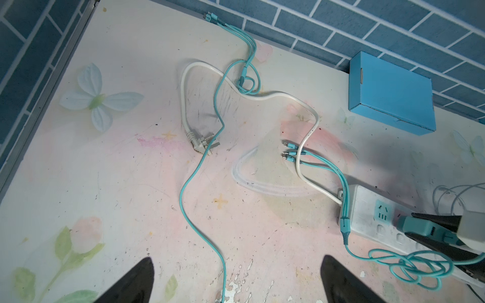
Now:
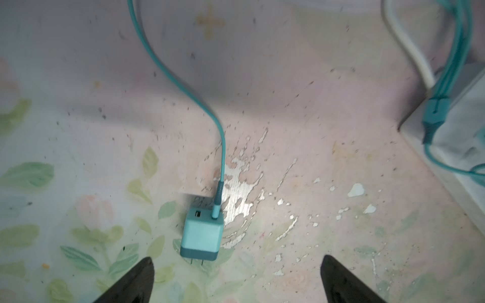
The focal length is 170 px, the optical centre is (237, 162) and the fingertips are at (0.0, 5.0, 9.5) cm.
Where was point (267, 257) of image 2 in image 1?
out of view
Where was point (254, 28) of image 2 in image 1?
[243, 204]
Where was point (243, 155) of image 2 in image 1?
[237, 279]
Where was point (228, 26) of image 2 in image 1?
[229, 203]
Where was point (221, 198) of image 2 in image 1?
out of view
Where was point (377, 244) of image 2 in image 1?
out of view
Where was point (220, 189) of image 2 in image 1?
out of view
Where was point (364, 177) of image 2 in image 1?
[321, 294]
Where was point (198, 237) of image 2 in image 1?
out of view
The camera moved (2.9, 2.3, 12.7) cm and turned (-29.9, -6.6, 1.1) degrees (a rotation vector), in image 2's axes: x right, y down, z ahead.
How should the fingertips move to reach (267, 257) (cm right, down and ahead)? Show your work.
Match in image 1: out of view, so can't triangulate
Estimated depth ≈ 22.0 cm
Right of the camera ≈ 3.9 cm
Down from the camera ≈ 11.5 cm
From the fingertips = (right, down, depth) − fingertips = (3.9, 11.5, 22.0) − (0.0, 5.0, 9.5) = (3.9, 6.5, 12.5) cm
Between the fingers? no
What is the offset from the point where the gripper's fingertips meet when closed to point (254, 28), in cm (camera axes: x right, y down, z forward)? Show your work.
Match in image 1: (243, 204)
Lens distortion: small, but non-square pixels can throw off triangulation
Estimated depth ≈ 14.7 cm
Right of the camera ≈ 1.5 cm
Down from the camera ≈ -10.9 cm
From the fingertips = (right, down, depth) − fingertips = (1.5, -10.9, 14.7) − (0.0, 5.0, 9.5) = (1.5, -15.9, 5.2) cm
Between the fingers? no
